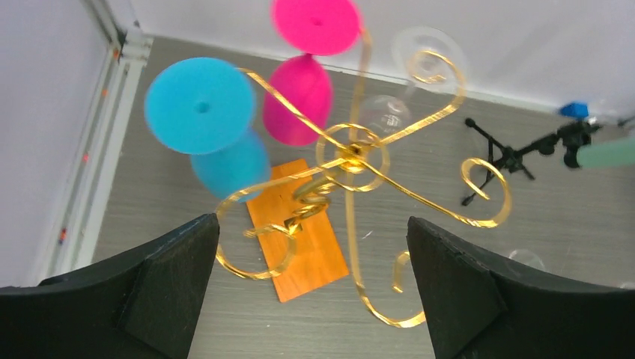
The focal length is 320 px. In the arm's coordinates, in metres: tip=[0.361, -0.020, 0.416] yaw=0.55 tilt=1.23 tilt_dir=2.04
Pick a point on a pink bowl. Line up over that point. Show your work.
Pink bowl: at (300, 80)
Spot straight below the gripper: (259, 274)
Gap right in the picture ≈ 0.015 m
Gap up in the picture ≈ 0.172 m
Picture right, in the arm's axes = (cos(yaw), sin(yaw)) = (cos(0.55), sin(0.55)) = (0.853, 0.523)
Picture up, in the arm's axes = (-sin(yaw), cos(yaw)) = (-0.523, 0.853)
Move = gap right × picture right + gap up × picture up = 0.015 × (0.853, 0.523) + 0.172 × (-0.523, 0.853) = (-0.077, 0.155) m
Goal = tip + move = (0.361, -0.020) + (-0.077, 0.155) = (0.284, 0.135) m
Length of the move = √((-0.077)² + 0.155²) = 0.173 m
Lined up already (within 0.02 m)? 0.173 ≥ 0.02, so no
